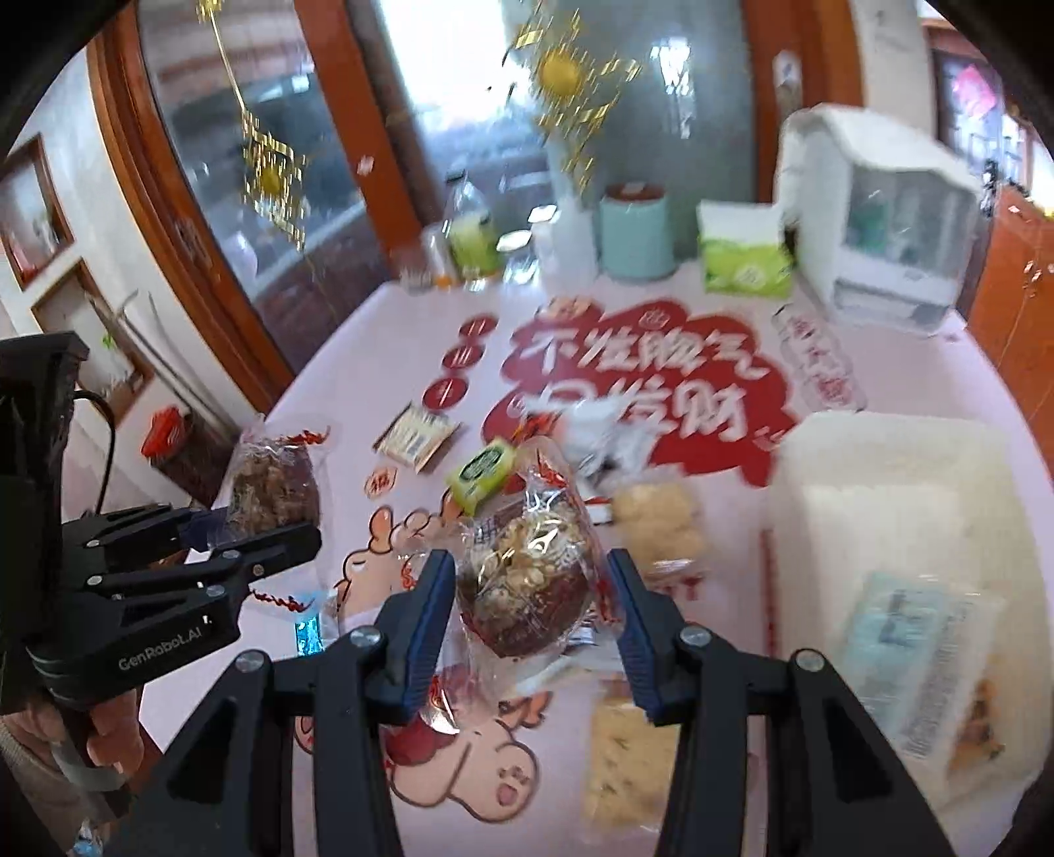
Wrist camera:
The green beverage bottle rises 7.1 in from the tabletop.
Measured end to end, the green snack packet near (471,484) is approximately 2.7 in.
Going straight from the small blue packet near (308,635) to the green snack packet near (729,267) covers 24.7 in.
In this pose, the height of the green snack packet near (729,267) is 2.6 in.
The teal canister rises 5.1 in from the tabletop.
